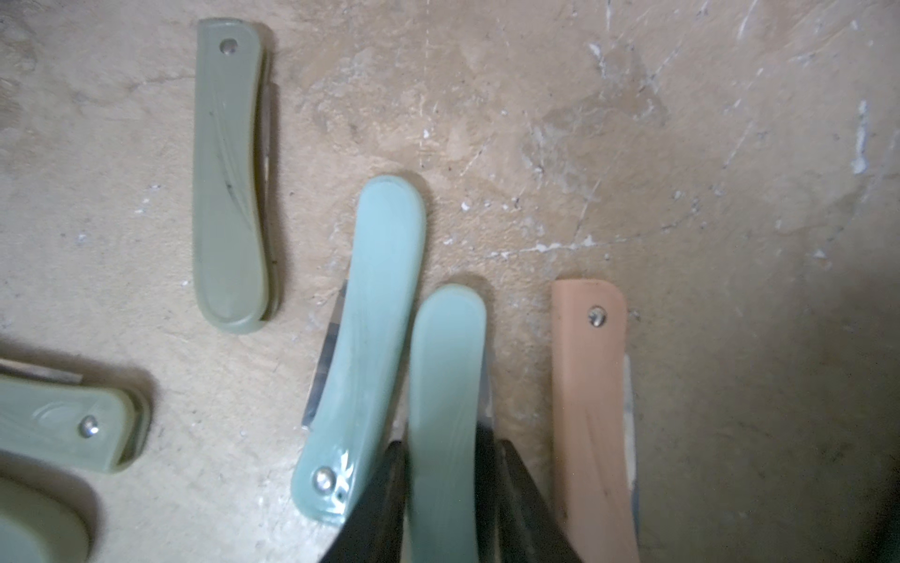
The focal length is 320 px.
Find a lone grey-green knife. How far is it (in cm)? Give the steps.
Location: (229, 185)
Opposite edges: (193, 176), (255, 174)
Apparent size = sqrt((255 - 193)^2 + (176 - 174)^2) = 62 px
Actual size ≈ 1.9 cm
Distance = focal length * actual size / apparent size = 320 * 1.9 / 62 = 9.8 cm
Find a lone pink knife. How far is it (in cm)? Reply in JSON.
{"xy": [591, 414], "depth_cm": 9.2}
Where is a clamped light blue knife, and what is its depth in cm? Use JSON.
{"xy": [446, 371], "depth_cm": 9.2}
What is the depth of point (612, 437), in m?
0.09
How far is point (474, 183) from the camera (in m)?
0.11
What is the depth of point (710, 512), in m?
0.10
